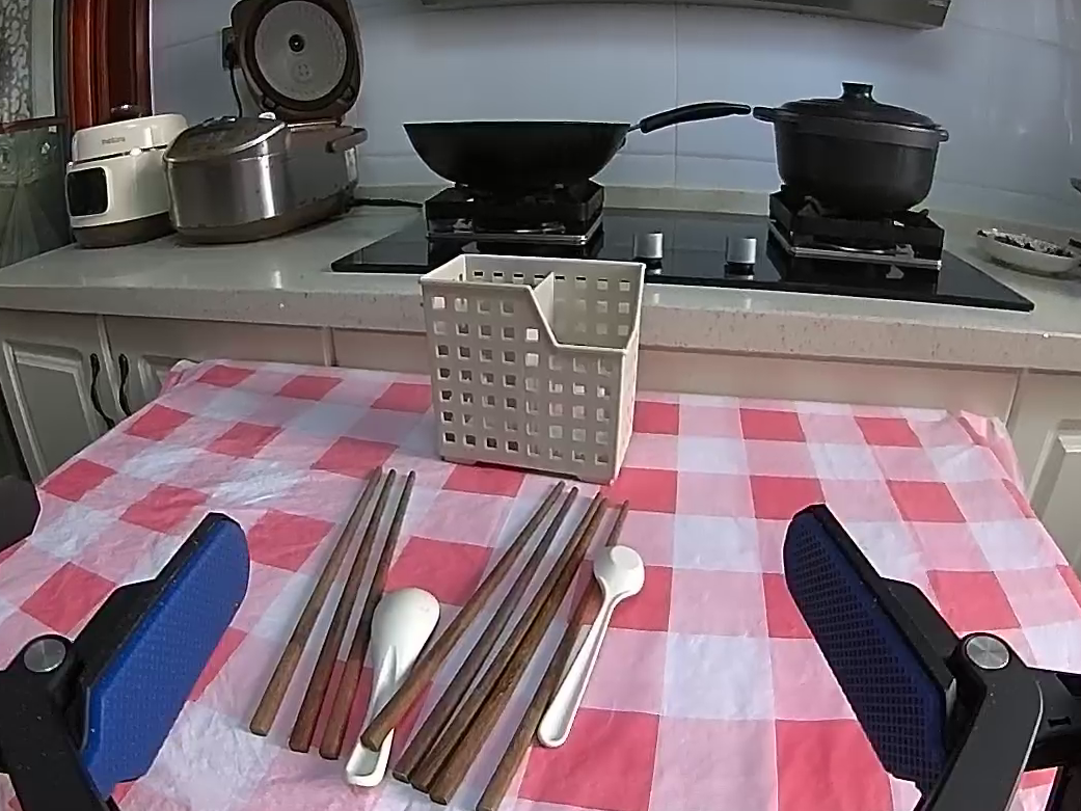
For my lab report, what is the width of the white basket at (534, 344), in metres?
0.147 m

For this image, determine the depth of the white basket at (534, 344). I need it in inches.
17.2 in

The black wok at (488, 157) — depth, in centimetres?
76.8 cm

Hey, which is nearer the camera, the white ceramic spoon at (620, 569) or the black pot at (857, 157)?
the white ceramic spoon

